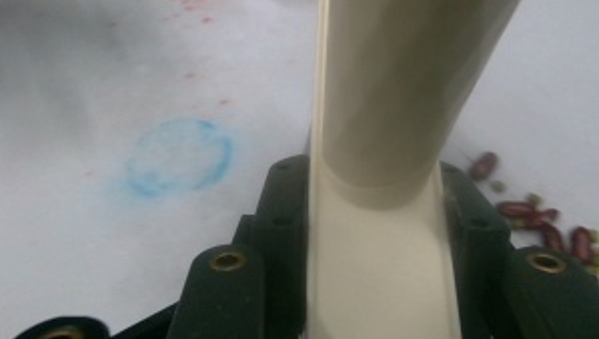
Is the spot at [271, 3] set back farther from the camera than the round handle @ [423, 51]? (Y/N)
Y.
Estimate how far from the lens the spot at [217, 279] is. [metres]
0.069 m.
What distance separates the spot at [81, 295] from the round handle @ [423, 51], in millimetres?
163 mm.
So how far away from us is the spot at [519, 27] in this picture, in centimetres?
22.2 cm.
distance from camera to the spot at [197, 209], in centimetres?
18.6 cm.
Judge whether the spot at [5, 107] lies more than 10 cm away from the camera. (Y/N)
Y.
